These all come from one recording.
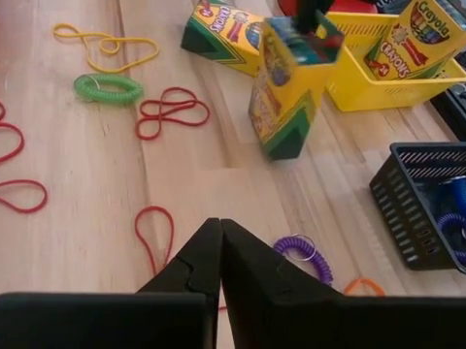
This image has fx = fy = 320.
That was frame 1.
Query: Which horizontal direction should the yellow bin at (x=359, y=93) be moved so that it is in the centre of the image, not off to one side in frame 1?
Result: left
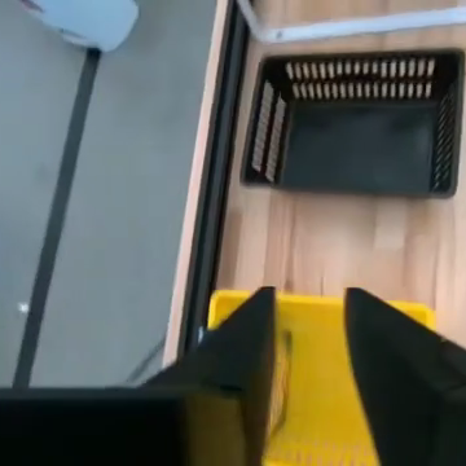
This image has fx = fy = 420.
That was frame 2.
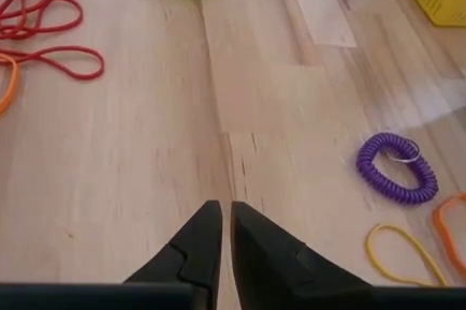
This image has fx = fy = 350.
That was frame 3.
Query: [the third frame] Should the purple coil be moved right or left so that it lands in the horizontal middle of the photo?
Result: left
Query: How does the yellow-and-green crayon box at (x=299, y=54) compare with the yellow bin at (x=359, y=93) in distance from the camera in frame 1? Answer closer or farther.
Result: closer
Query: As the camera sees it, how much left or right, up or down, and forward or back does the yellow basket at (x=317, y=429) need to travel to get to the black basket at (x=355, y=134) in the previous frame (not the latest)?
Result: right: 1.5 inches, up: 9.2 inches, forward: 1.8 inches
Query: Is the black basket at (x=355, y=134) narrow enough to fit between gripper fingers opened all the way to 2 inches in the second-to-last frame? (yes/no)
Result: no
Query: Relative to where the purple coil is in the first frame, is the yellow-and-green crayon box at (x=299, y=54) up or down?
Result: up
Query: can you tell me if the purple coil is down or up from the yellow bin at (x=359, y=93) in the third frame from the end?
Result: down
